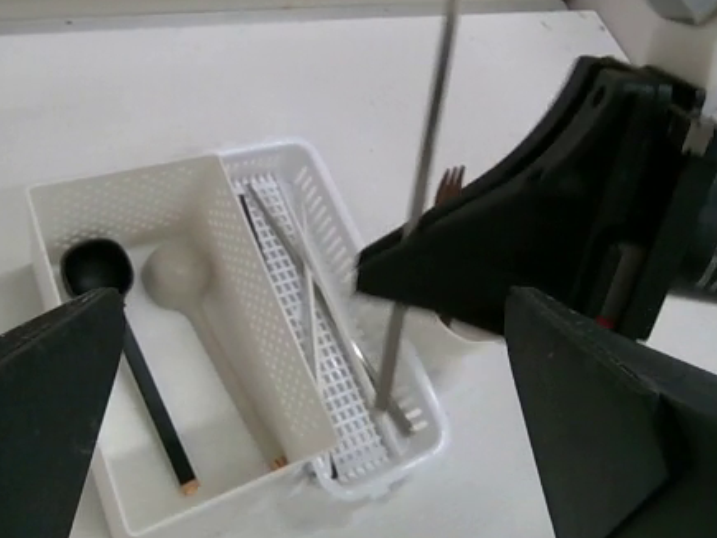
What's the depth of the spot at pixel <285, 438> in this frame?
43.8 cm
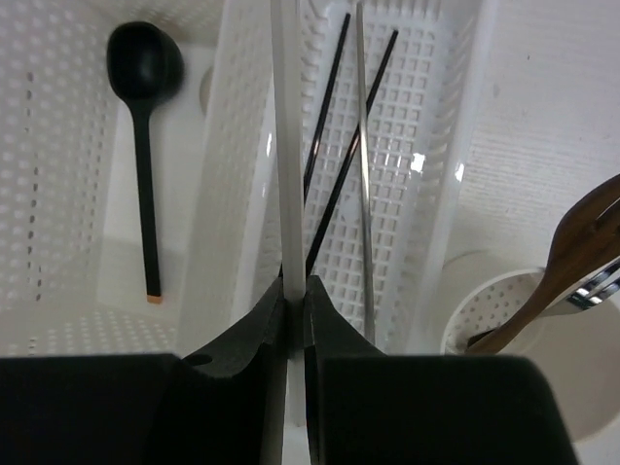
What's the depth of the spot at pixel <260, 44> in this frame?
18.2 cm
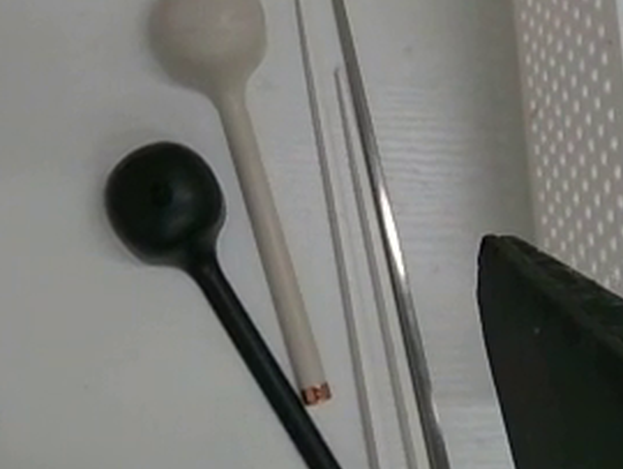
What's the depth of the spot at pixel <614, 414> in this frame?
9.7 cm
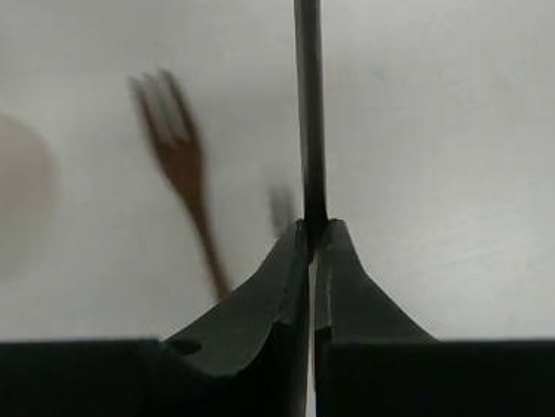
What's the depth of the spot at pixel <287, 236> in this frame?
13.1 cm
